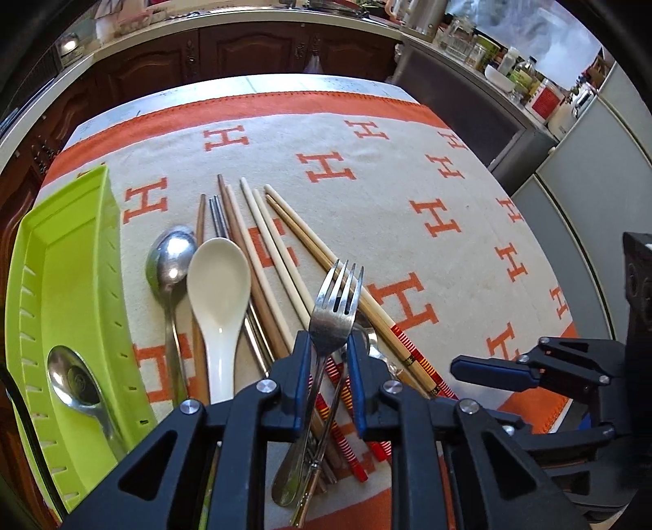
[request] I want to know how far pixel (340, 461) is from pixel (368, 193). Report lengths in centimeters. Answer in JSON.
[reply] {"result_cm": 21.9}
[request] The silver metal spoon @ (169, 261) or the silver metal fork @ (332, 310): which one is nearer the camera? Answer in JSON.
[reply] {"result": "silver metal fork"}
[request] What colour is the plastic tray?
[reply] Lime green
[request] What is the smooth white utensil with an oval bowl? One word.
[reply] Spoon
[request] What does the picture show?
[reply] A gripper reaches over spoons, forks and chopsticks on a cloth-covered table beside a green tray in a kitchen.
